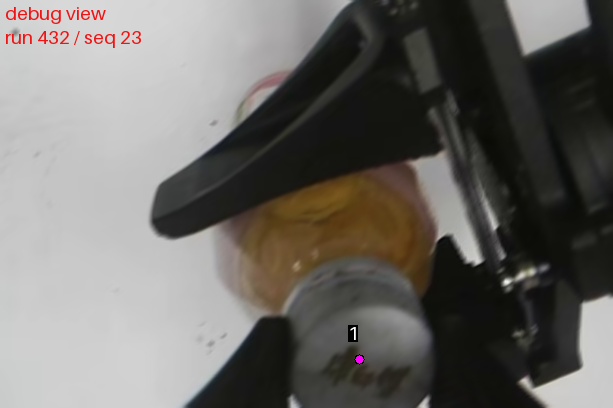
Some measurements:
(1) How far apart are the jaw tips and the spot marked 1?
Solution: 1.3 cm
